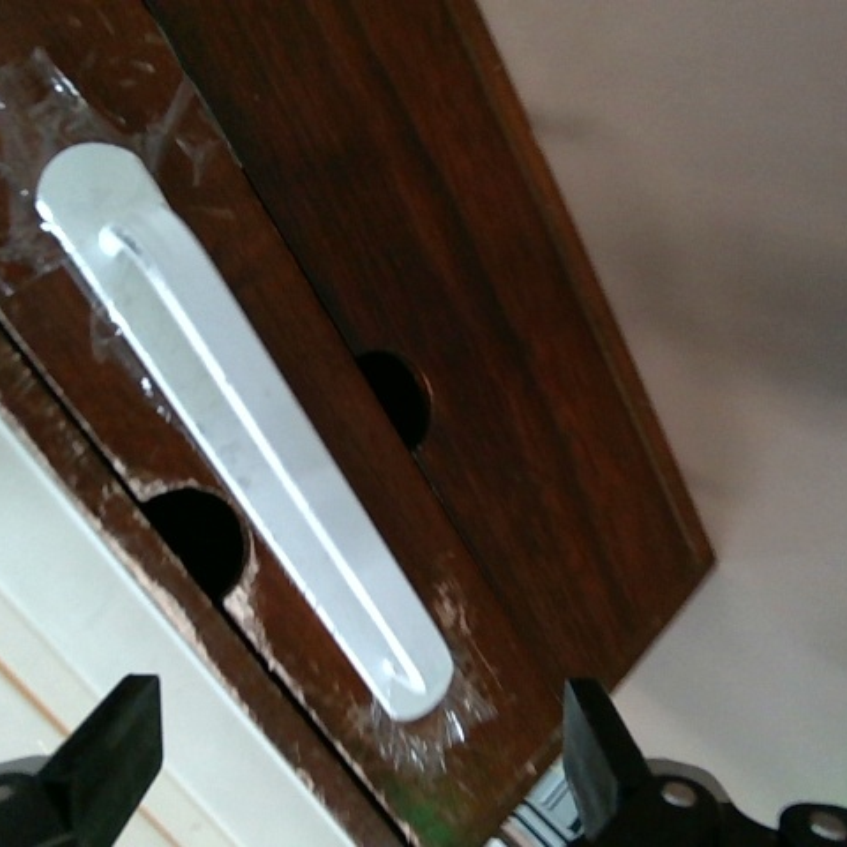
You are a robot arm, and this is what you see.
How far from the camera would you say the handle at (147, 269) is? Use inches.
about 7.4 inches
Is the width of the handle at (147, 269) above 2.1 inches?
no
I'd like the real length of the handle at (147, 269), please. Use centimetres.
about 22.1 centimetres
